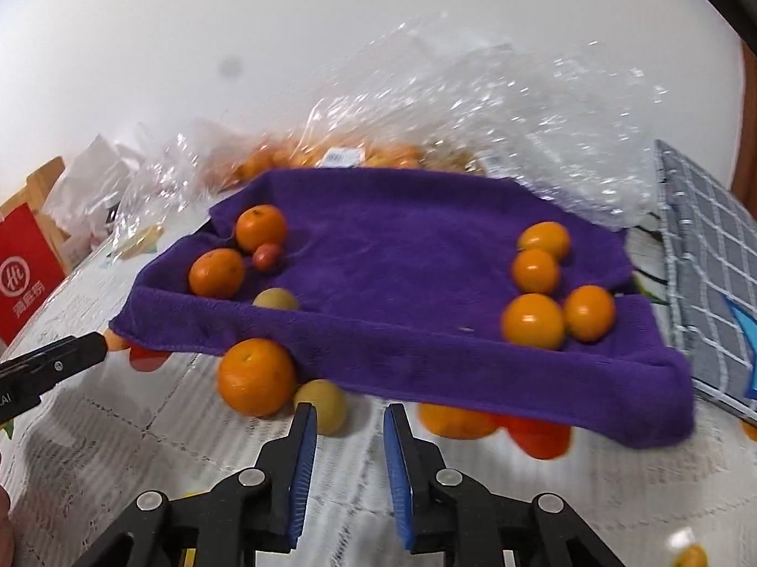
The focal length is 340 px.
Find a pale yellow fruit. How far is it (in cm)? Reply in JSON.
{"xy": [330, 400], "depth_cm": 15.2}
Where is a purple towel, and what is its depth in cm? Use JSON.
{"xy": [396, 272], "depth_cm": 23.2}
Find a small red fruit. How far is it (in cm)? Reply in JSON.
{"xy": [268, 255], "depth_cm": 23.5}
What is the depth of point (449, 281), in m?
0.218
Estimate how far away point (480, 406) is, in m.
0.154
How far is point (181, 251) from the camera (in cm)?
23.1
